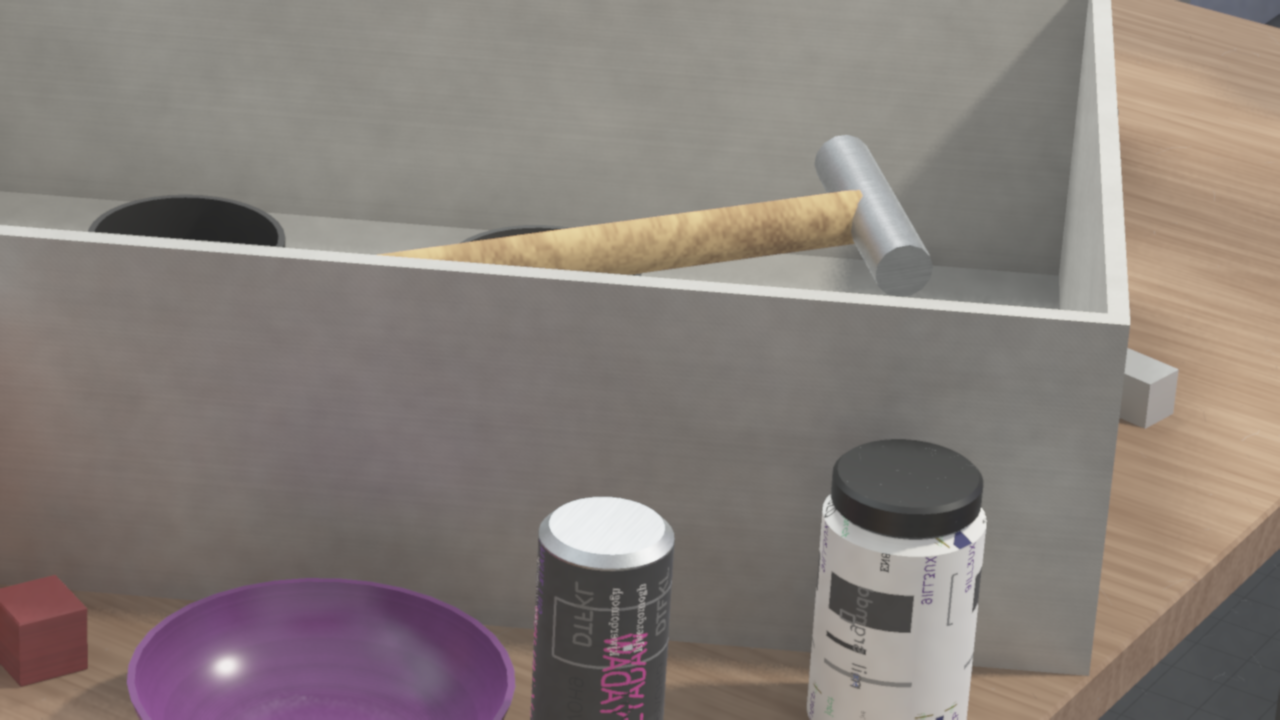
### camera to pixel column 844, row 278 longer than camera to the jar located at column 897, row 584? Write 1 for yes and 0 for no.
1

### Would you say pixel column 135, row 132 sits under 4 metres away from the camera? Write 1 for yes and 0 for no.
1

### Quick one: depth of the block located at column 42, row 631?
About 1.7 metres.

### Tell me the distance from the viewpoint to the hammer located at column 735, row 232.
About 1.9 metres.

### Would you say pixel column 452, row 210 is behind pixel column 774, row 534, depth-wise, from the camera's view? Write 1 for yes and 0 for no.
1

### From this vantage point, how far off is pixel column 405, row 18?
About 2.1 metres.

